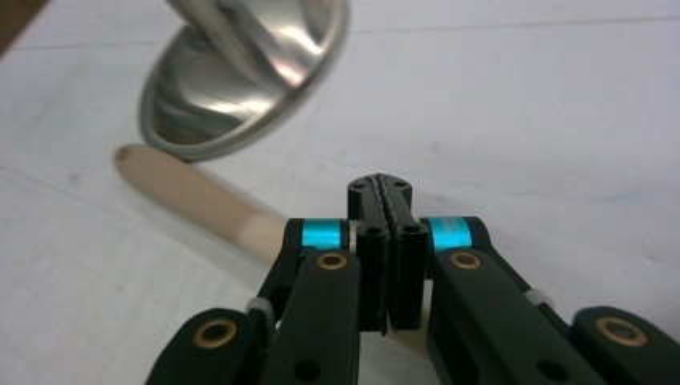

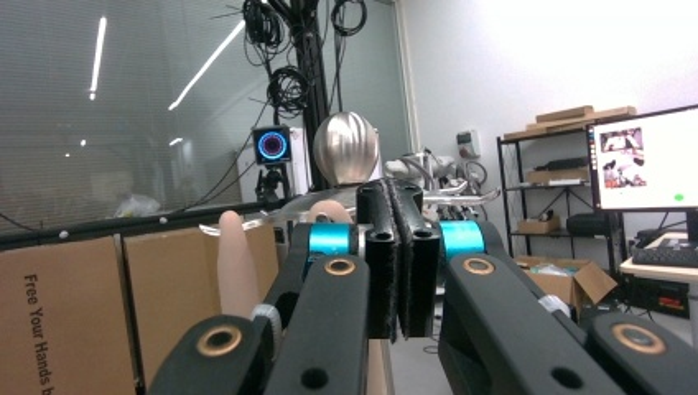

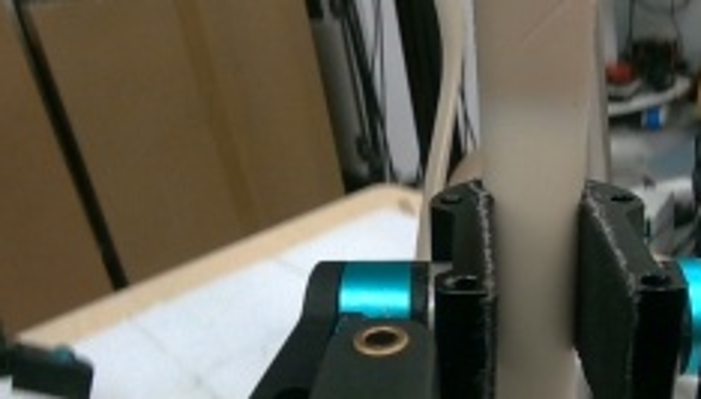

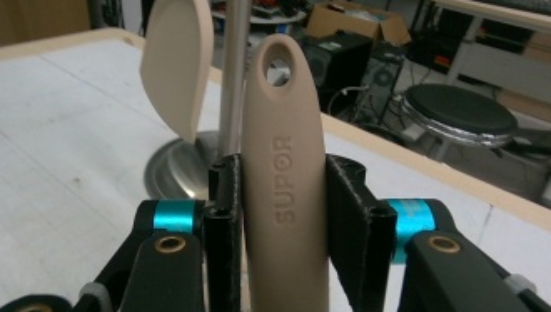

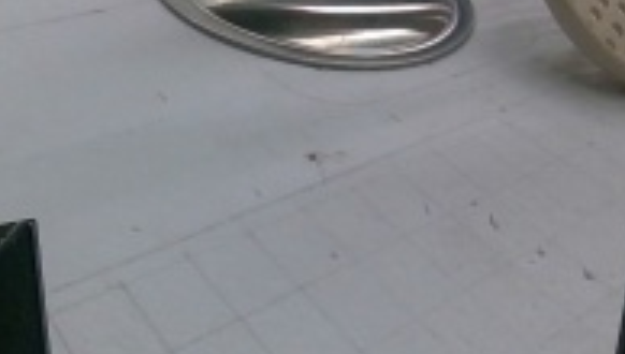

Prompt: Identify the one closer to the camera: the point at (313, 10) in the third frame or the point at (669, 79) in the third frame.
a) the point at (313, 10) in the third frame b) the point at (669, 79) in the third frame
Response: a

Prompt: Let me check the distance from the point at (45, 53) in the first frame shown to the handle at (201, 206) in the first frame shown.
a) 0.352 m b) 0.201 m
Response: a

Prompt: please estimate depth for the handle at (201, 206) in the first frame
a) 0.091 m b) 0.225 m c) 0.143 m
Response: c

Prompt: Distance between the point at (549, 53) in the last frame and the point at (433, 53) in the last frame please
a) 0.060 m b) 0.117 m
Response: a

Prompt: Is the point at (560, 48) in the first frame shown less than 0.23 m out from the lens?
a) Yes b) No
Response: a

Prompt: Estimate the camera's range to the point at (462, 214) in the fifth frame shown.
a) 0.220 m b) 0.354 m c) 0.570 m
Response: a

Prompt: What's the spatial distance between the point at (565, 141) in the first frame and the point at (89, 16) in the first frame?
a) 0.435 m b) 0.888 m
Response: a

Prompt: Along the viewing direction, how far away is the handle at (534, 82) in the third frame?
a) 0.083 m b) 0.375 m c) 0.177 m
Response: a

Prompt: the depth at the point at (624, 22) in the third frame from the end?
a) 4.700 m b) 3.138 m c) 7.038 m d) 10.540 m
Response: b

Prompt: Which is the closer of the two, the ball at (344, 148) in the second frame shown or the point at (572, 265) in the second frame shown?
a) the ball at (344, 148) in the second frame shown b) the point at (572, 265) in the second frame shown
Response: a

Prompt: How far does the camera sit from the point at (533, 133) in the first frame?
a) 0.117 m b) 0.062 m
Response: a

